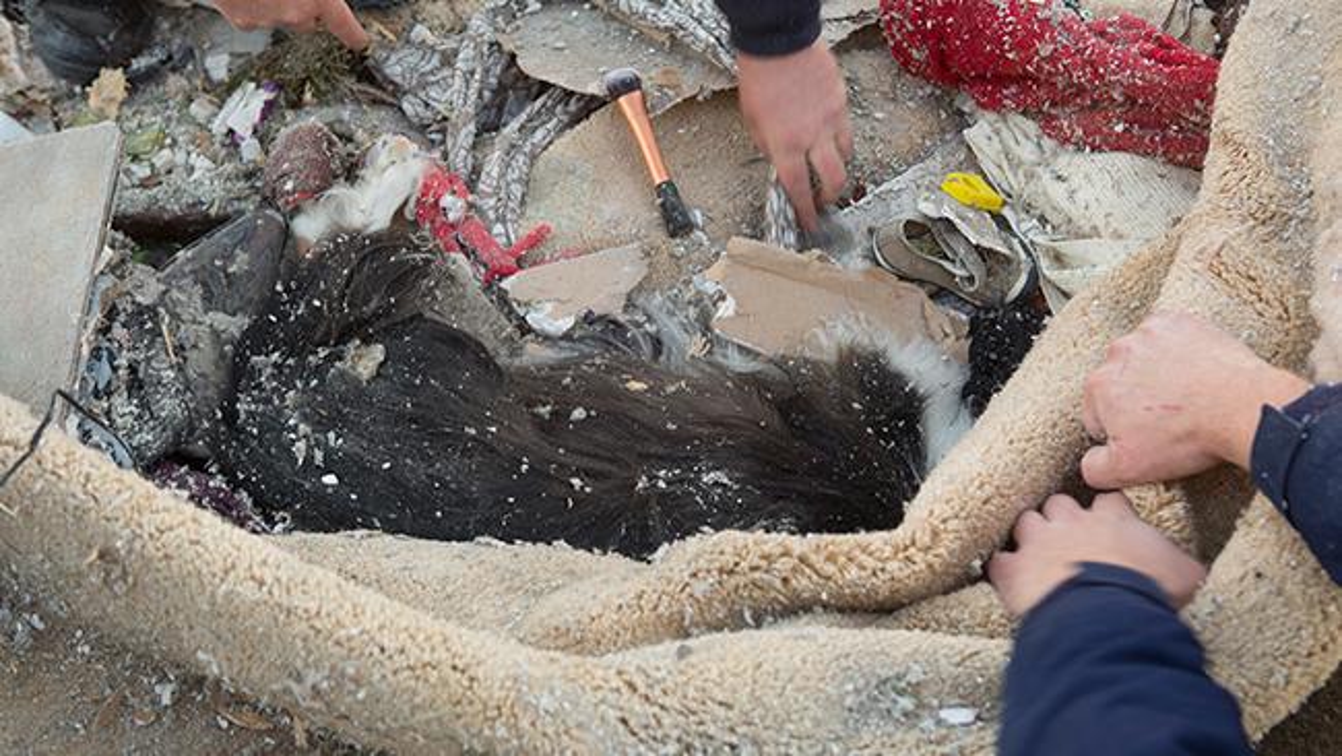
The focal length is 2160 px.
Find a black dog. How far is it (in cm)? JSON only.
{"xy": [558, 424], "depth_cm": 189.0}
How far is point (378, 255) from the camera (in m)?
2.001
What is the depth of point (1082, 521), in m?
1.595
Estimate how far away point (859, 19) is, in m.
2.160
